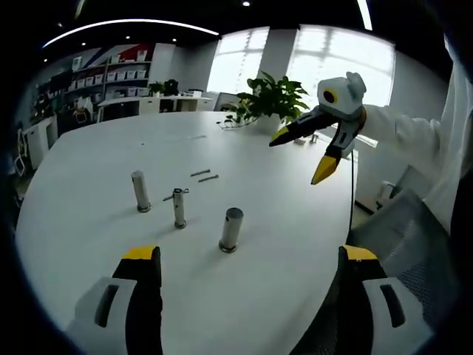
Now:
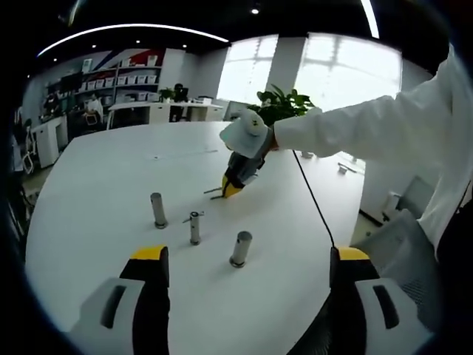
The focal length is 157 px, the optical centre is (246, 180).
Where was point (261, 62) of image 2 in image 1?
[251, 54]
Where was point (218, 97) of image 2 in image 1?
[208, 90]
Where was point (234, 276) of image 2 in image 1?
[225, 263]
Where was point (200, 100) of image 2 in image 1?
[190, 93]
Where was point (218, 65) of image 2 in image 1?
[208, 58]
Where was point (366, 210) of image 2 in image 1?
[360, 200]
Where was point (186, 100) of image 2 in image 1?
[176, 93]
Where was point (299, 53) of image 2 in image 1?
[291, 45]
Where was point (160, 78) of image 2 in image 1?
[149, 72]
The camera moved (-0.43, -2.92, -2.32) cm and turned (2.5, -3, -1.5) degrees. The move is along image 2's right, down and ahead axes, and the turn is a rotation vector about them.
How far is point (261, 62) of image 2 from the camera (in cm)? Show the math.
Match in image 1: (251, 54)
Lens distortion: too large to triangulate
Depth by eye ≈ 275.6 cm
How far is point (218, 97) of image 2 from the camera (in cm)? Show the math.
Match in image 1: (208, 90)
Lens distortion: too large to triangulate
Depth by eye ≈ 395.6 cm
